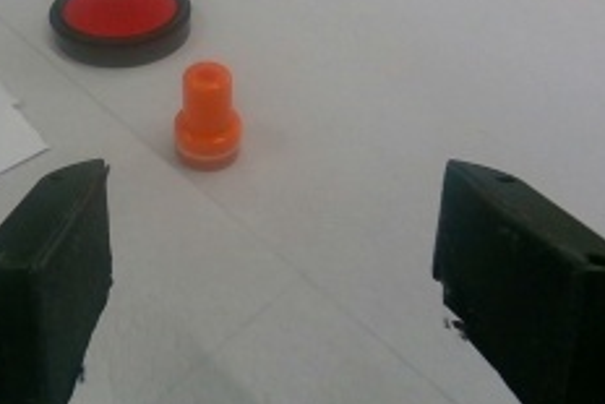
the orange cap at (x=207, y=121) longest dimension (meters):
0.039
the orange cap at (x=207, y=121)_width (meters):
0.024
measured depth of the orange cap at (x=207, y=121) (meters):
0.208
